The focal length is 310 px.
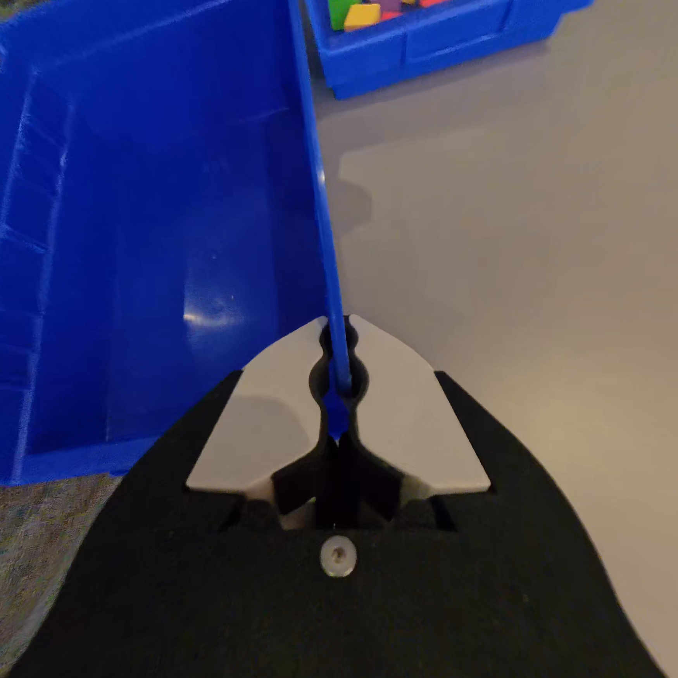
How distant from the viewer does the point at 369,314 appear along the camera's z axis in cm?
21.6

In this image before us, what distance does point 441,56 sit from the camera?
254 millimetres

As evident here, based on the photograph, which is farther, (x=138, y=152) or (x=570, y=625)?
(x=138, y=152)

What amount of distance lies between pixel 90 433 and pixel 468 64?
41.9 cm

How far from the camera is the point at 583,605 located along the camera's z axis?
0.05m

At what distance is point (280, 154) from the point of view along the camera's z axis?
0.26 meters

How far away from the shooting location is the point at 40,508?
0.21 m

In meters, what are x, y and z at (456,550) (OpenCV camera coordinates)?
(0.019, 0.034, 0.051)

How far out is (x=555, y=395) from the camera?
7.20 inches

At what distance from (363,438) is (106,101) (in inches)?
13.32

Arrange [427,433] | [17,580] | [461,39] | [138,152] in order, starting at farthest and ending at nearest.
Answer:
[138,152] → [461,39] → [17,580] → [427,433]

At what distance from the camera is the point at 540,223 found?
0.710ft

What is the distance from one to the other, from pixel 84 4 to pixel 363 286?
25.6cm

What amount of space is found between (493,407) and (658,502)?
0.288 ft

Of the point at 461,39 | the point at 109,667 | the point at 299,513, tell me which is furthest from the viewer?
the point at 461,39

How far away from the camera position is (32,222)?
208 millimetres

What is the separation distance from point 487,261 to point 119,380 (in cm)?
28.1

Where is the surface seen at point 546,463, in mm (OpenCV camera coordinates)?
(115, 69, 173)

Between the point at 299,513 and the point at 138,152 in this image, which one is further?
the point at 138,152

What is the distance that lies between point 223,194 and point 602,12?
1.151ft

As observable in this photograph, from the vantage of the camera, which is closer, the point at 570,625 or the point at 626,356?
the point at 570,625

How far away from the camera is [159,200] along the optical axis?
273 millimetres

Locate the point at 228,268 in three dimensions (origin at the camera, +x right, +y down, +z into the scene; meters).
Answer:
(-0.086, -0.055, 0.244)
